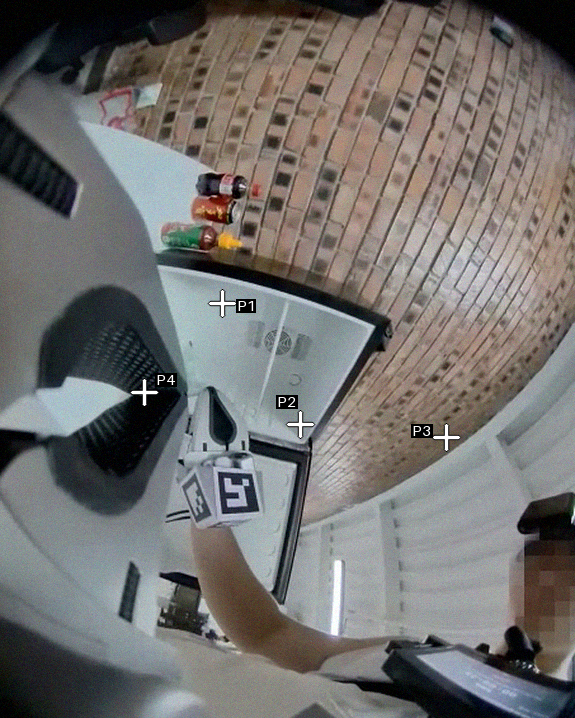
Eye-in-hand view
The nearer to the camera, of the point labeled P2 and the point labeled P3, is the point labeled P2.
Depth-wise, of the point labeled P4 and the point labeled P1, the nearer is the point labeled P4.
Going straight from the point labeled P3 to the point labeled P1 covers 146.0 cm.
